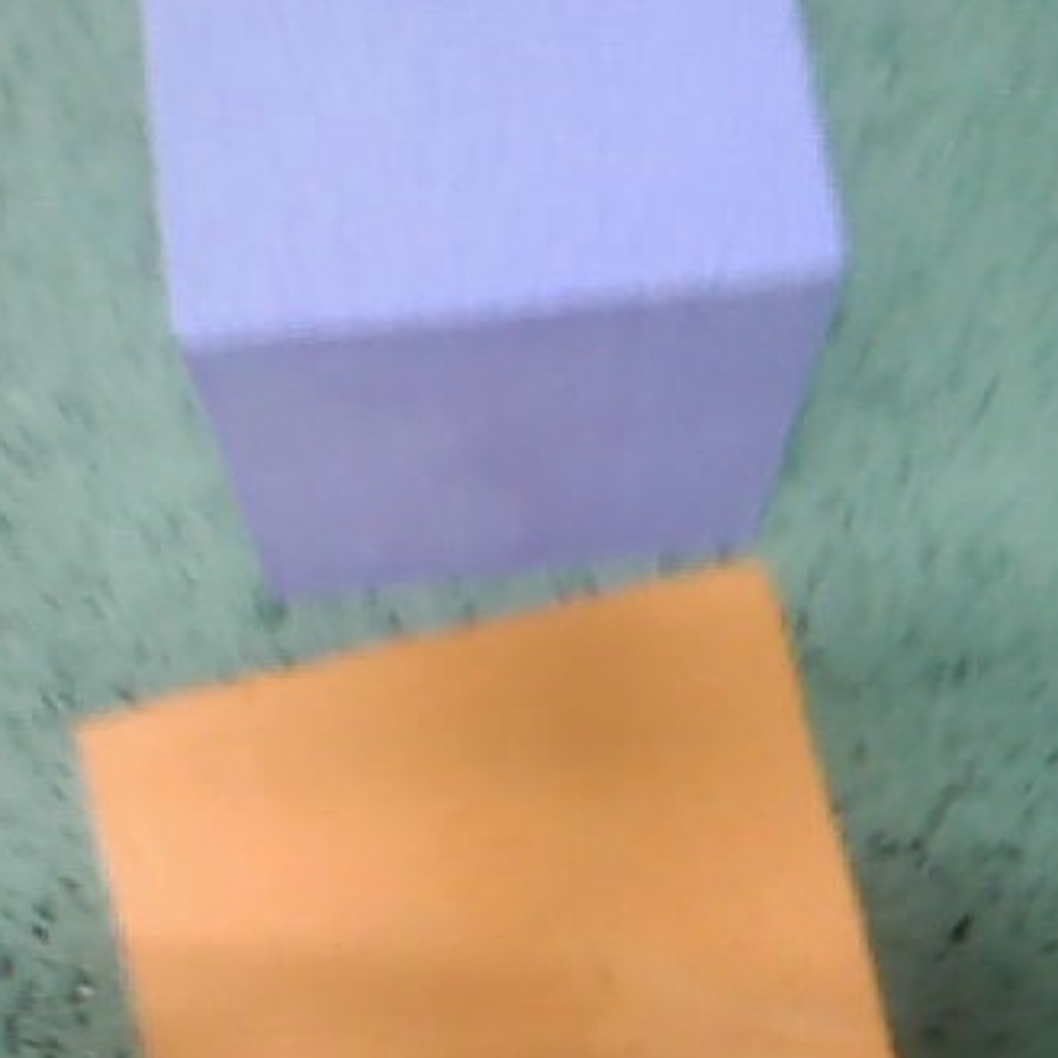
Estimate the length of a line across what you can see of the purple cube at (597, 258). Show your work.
Physical size: about 5.9 cm
Endpoints: (173, 295), (839, 238)
Size in pixels = sqrt((839 - 173)^2 + (295 - 238)^2) = 668 px
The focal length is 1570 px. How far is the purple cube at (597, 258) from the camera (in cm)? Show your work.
Distance = focal length * physical size / size in pixels = 1570 * 5.9 / 668 = 13.9 cm
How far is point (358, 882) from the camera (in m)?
0.126
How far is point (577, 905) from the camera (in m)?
0.124
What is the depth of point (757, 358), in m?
0.153
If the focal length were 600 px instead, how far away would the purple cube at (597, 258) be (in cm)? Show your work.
Distance = focal length * physical size / size in pixels = 600 * 5.9 / 668 = 5.3 cm
